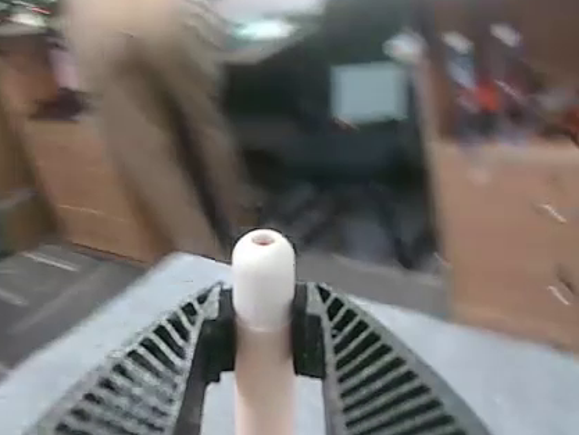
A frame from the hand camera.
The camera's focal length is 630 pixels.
What is the direct line distance between pixel column 307, row 106 and pixel column 453, row 259, in meters? Tell me briefly.
Roughly 0.78 m.

What's the camera depth reading for pixel column 268, row 307, in meters? Tell me briefly.
Somewhere near 0.13 m.

Of pixel column 61, row 275 and pixel column 558, row 327, is the latter farther from the camera? (Y/N)
N

I'd like the distance from the camera to pixel column 132, row 382. [meters] Tell me briefly.
Somewhere near 0.10 m.

please estimate depth for pixel column 453, row 259
[meters] Tell me briefly.
About 1.39 m.

